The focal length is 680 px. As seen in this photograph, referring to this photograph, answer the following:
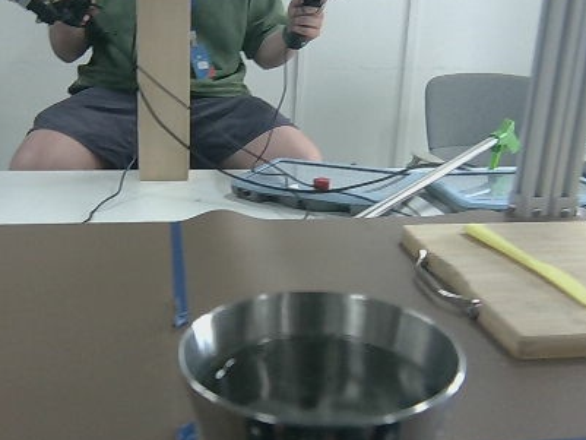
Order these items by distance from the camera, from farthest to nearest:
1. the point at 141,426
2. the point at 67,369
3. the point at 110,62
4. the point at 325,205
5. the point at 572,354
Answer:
the point at 110,62 > the point at 325,205 > the point at 572,354 > the point at 67,369 > the point at 141,426

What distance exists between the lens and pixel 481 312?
19.30 inches

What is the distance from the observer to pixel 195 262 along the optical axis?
0.587 m

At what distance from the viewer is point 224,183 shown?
1280 millimetres

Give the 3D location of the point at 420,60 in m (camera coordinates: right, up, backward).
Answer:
(0.497, 0.625, -2.695)

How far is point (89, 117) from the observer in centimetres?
148.5

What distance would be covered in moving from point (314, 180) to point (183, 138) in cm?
29.6

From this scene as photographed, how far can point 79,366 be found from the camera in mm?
410

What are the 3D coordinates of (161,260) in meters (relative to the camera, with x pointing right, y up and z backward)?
(-0.115, -0.036, -0.588)

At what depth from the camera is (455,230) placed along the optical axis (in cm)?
64.1

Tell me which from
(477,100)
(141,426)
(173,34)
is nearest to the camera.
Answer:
(141,426)

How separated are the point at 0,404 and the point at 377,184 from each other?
0.876 m

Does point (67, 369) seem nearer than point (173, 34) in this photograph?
Yes

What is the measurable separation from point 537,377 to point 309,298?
240 millimetres

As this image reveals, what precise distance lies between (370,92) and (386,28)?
0.817ft

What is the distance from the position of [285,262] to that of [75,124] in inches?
39.80

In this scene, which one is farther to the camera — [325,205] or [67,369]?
[325,205]

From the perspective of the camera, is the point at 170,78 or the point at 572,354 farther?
the point at 170,78

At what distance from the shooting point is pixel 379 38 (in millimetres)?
2637

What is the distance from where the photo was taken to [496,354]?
17.70 inches

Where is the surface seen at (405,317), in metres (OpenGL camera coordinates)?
(0.038, -0.033, -0.234)

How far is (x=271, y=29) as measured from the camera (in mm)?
1719

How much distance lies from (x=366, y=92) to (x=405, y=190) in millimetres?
1661
